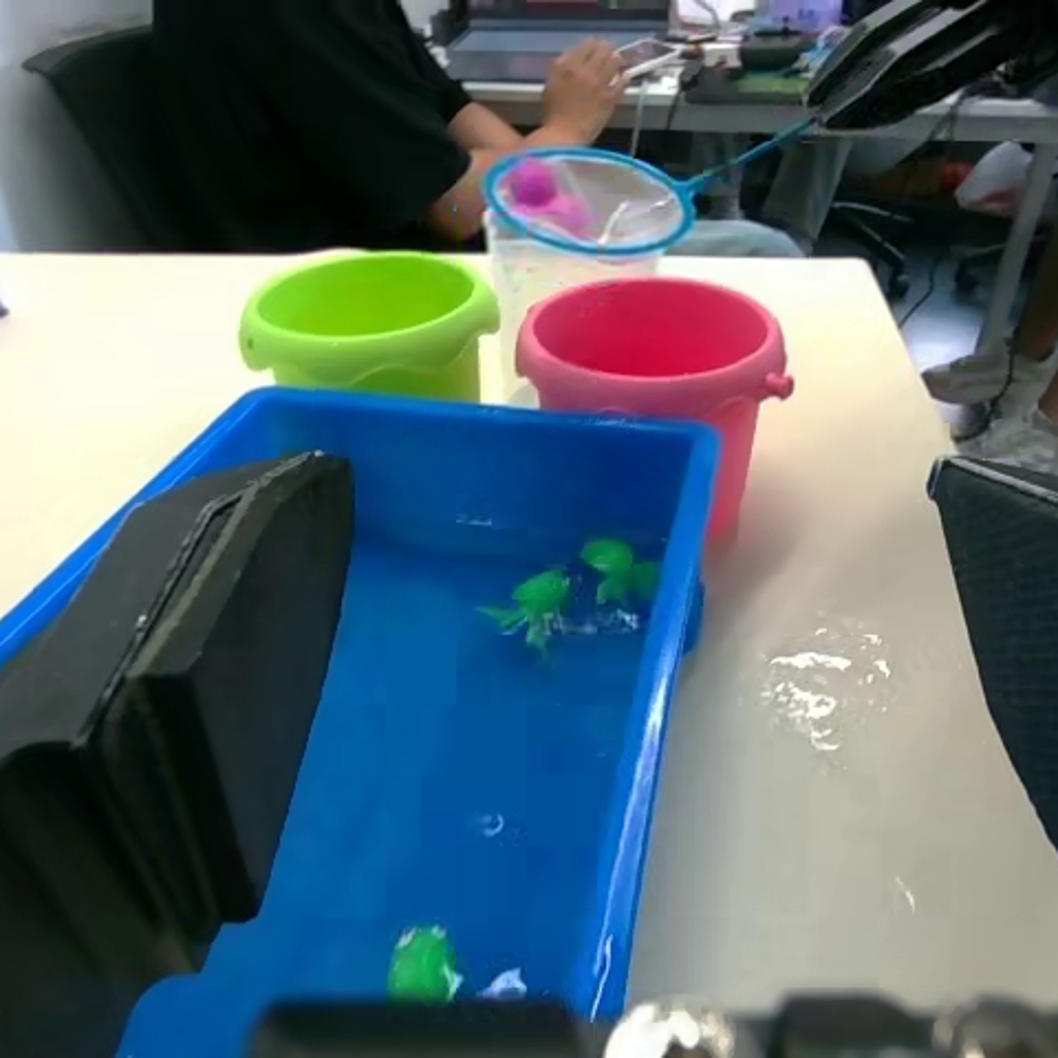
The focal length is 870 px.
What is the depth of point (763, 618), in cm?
35.5
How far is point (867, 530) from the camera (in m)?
0.40
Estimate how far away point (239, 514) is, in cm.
7.1
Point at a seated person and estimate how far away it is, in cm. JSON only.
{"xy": [380, 113], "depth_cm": 90.8}
